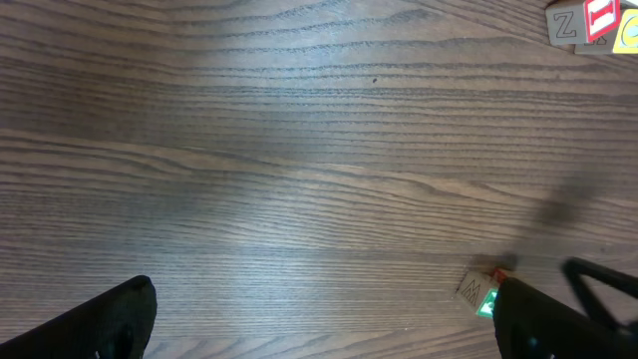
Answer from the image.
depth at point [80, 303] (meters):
0.230
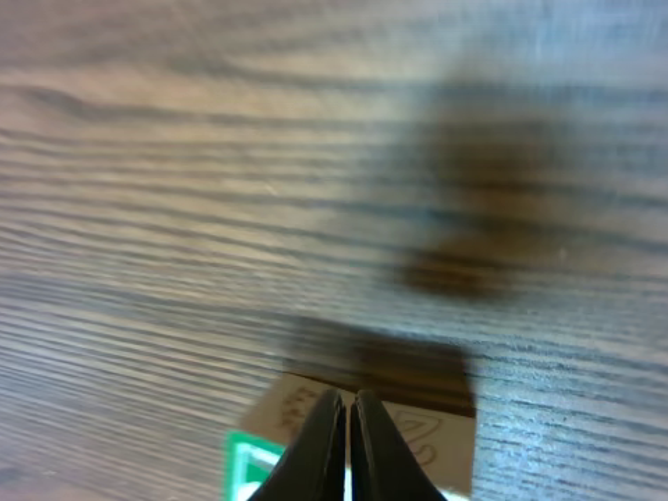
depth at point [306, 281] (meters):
0.131
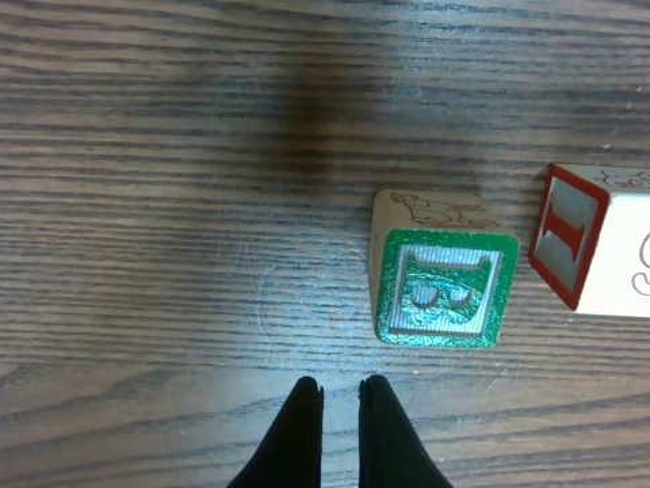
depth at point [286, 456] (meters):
0.063
